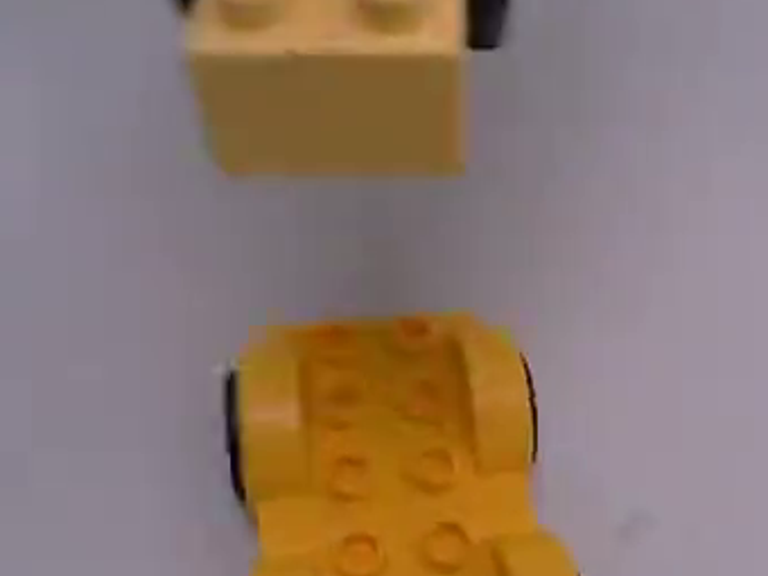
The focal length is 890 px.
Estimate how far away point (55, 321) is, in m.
0.209
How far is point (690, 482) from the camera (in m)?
0.199
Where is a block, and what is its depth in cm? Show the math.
Location: (333, 107)
Edges: (186, 29), (466, 29)
Size in pixels = 466 − 186 = 280 px
Physical size ≈ 3.2 cm
Depth = focal length × physical size ÷ size in pixels = 890 × 3.2 ÷ 280 = 10.2 cm
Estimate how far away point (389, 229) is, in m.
0.237
